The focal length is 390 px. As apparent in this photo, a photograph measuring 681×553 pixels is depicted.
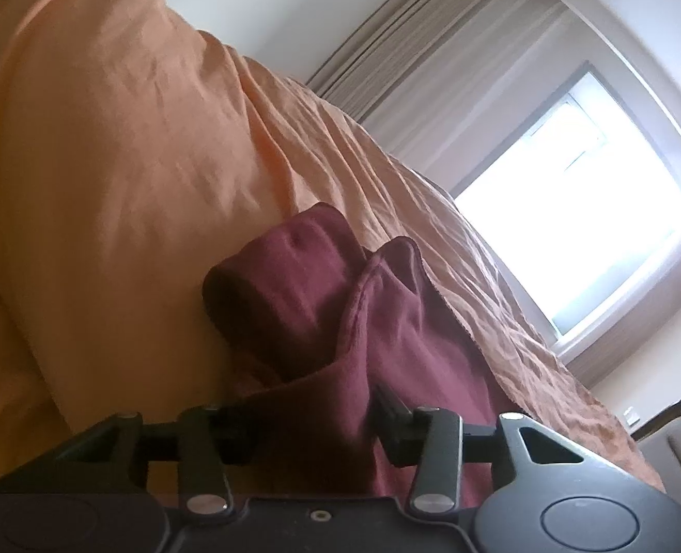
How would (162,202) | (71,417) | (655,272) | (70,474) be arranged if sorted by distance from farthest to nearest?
(655,272), (162,202), (71,417), (70,474)

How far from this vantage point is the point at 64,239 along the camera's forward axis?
132mm

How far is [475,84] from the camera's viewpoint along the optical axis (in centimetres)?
239.9

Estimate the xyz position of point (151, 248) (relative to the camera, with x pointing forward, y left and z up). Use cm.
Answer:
(15.6, 8.3, 1.3)

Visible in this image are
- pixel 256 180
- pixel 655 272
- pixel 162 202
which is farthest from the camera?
pixel 655 272

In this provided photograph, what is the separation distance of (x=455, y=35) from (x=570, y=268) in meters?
2.20

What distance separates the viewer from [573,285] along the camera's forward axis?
10.184 ft

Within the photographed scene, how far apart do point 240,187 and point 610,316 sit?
291.9cm

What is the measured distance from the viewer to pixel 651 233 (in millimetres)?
2571

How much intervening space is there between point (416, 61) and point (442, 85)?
261 mm

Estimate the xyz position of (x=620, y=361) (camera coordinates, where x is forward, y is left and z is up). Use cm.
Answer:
(236.1, -216.6, -60.7)

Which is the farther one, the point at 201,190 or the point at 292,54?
the point at 292,54

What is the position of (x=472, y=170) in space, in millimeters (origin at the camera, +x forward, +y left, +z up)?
(2627, -956, 776)

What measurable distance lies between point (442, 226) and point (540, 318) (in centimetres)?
245.2

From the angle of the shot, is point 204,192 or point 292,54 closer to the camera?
point 204,192

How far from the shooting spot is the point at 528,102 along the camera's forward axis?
7.807ft

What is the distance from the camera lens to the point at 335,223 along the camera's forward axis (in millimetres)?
219

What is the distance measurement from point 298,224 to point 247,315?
0.07 m

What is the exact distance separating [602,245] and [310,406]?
3.71 m

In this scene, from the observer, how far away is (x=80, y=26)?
0.615 ft

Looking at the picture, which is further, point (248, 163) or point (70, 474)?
point (248, 163)

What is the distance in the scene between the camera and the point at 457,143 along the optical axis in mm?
2606

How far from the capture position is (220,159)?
0.775 feet
